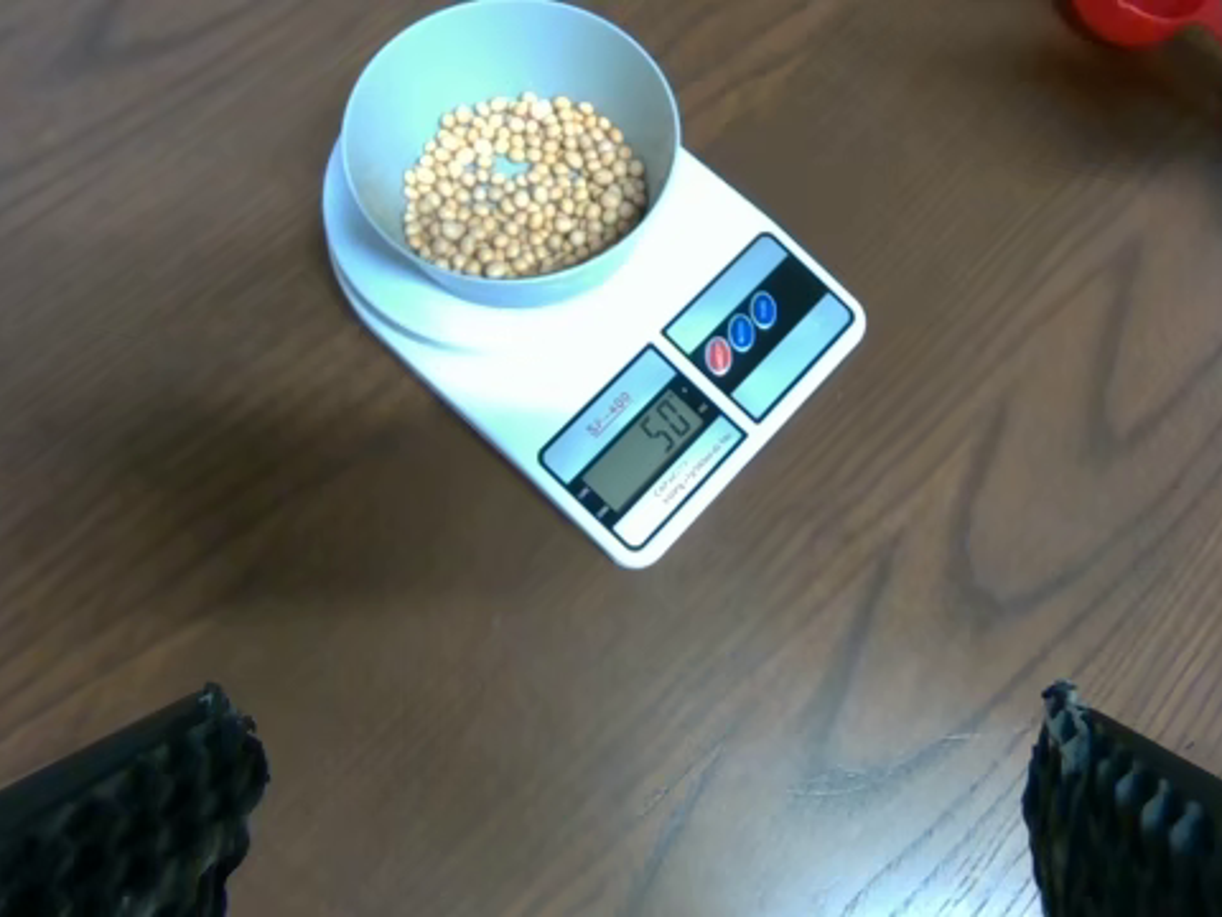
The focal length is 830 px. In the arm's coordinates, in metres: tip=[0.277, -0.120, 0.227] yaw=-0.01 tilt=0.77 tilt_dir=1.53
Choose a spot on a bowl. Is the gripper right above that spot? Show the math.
Bowl: pixel (495, 49)
Going straight down, the gripper lands at: (621, 734)
Gap right in the picture ≈ -0.058 m
Gap up in the picture ≈ 0.256 m
Picture right, in the arm's axes = (cos(yaw), sin(yaw)) = (cos(-0.01), sin(-0.01)) = (1.000, -0.010)
Picture up, in the arm's axes = (-sin(yaw), cos(yaw)) = (0.010, 1.000)
Move = gap right × picture right + gap up × picture up = -0.058 × (1.000, -0.010) + 0.256 × (0.010, 1.000) = (-0.055, 0.257) m
Target = tip + move = (0.277, -0.120) + (-0.055, 0.257) = (0.222, 0.137) m
Length of the move = √((-0.055)² + 0.257²) = 0.263 m
Lined up (within 0.02 m)? 0.263 ≥ 0.02, so no
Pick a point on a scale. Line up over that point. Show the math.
Scale: pixel (630, 385)
Going straight down, the gripper lands at: (621, 734)
Gap right in the picture ≈ 0.000 m
Gap up in the picture ≈ 0.135 m
Picture right, in the arm's axes = (cos(yaw), sin(yaw)) = (cos(-0.01), sin(-0.01)) = (1.000, -0.010)
Picture up, in the arm's axes = (-sin(yaw), cos(yaw)) = (0.010, 1.000)
Move = gap right × picture right + gap up × picture up = 0.000 × (1.000, -0.010) + 0.135 × (0.010, 1.000) = (0.001, 0.135) m
Target = tip + move = (0.277, -0.120) + (0.001, 0.135) = (0.278, 0.015) m
Length of the move = √(0.001² + 0.135²) = 0.135 m
Lined up to begin with (within 0.02 m)? 0.135 ≥ 0.02, so no
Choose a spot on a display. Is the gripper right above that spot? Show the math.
Display: pixel (653, 441)
Going straight down, the gripper lands at: (621, 734)
Gap right in the picture ≈ 0.009 m
Gap up in the picture ≈ 0.113 m
Picture right, in the arm's axes = (cos(yaw), sin(yaw)) = (cos(-0.01), sin(-0.01)) = (1.000, -0.010)
Picture up, in the arm's axes = (-sin(yaw), cos(yaw)) = (0.010, 1.000)
Move = gap right × picture right + gap up × picture up = 0.009 × (1.000, -0.010) + 0.113 × (0.010, 1.000) = (0.010, 0.113) m
Target = tip + move = (0.277, -0.120) + (0.010, 0.113) = (0.287, -0.007) m
Length of the move = √(0.010² + 0.113²) = 0.113 m
Lined up (within 0.02 m)? 0.113 ≥ 0.02, so no
